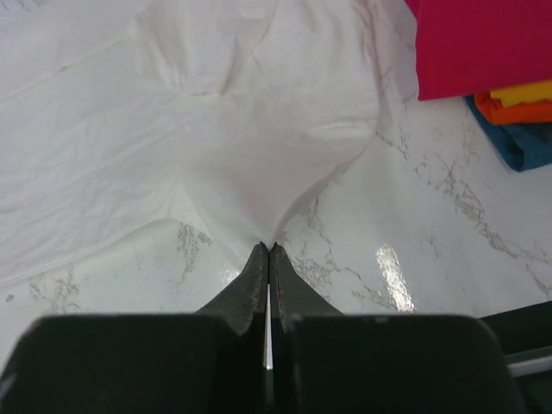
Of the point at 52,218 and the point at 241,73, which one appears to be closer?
the point at 241,73

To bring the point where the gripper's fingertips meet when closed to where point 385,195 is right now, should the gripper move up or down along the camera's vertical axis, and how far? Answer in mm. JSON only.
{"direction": "up", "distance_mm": 32}

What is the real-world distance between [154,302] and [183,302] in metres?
0.032

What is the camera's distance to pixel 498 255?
281 mm

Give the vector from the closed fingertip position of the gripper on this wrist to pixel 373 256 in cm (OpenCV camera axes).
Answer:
(9.1, 2.3, 15.4)

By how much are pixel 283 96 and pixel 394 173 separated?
134 millimetres

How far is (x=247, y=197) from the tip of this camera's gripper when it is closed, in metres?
0.176

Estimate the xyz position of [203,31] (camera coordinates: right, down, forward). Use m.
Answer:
(-0.079, -0.196, 0.372)

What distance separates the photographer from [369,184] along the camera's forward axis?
0.311 metres

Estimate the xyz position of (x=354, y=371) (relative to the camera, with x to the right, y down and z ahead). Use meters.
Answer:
(0.007, 0.015, 0.031)

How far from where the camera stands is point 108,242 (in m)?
0.363

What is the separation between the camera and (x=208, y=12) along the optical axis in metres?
0.374

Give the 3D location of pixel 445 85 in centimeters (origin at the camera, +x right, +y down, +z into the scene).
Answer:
(13.2, -9.4, 25.7)

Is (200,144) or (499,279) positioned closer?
(499,279)

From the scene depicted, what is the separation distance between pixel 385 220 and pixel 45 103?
1.372 ft

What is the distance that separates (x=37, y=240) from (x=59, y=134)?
12.7cm

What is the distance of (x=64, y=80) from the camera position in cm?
40.6

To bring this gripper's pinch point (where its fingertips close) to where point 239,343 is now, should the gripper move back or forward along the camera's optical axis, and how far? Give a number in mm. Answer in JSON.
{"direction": "back", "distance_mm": 106}

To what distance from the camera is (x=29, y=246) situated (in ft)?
1.265

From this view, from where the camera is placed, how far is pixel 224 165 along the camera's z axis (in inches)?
13.39

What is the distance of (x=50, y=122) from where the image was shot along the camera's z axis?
1.319 feet

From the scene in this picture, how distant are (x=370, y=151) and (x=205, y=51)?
21.0 centimetres

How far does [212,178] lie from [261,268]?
0.234m

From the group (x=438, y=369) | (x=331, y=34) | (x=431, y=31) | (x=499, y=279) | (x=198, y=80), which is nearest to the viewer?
(x=438, y=369)

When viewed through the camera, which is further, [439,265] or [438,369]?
[439,265]

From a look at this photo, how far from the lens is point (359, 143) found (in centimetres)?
31.9

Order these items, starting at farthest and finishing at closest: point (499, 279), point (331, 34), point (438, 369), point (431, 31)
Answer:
point (331, 34), point (499, 279), point (431, 31), point (438, 369)
